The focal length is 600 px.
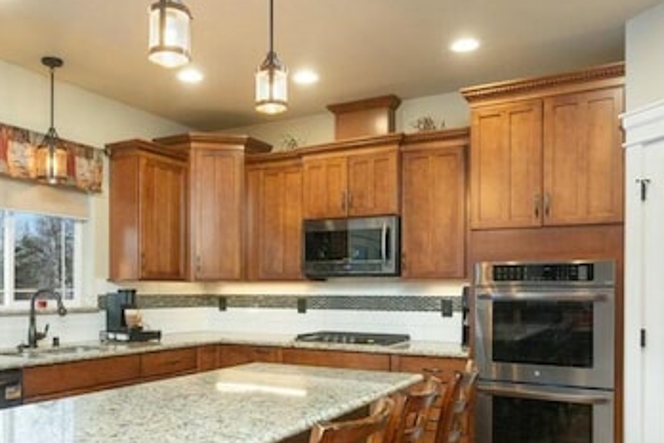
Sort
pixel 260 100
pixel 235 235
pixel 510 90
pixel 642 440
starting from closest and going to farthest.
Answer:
1. pixel 260 100
2. pixel 642 440
3. pixel 510 90
4. pixel 235 235

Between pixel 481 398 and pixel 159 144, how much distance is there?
10.2ft

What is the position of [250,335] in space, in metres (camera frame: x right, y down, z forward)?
(-0.72, 1.00, 5.14)

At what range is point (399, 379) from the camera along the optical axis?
2.54 meters

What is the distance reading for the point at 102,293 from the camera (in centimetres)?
448

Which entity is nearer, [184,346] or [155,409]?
[155,409]

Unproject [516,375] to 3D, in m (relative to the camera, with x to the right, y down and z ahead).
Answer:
(1.12, 0.96, 3.78)

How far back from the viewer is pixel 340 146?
4.77m

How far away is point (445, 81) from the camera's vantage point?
4614 mm

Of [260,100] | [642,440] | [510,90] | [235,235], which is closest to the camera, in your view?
[260,100]

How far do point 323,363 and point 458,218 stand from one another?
1.39m

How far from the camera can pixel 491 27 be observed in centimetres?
372

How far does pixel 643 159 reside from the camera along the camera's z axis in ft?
11.4

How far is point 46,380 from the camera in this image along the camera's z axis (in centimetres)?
320

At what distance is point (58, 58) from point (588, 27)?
127 inches

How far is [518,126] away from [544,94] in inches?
9.1

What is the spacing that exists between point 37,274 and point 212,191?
1.55 meters

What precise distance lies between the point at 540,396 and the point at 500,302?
23.9 inches

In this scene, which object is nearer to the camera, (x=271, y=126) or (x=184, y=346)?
(x=184, y=346)

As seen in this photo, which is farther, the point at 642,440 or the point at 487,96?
the point at 487,96

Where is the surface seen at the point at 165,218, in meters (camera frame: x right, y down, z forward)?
(-1.35, -0.02, 4.74)

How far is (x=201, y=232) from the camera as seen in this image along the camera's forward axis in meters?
4.93

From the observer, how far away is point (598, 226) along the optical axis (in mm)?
3719
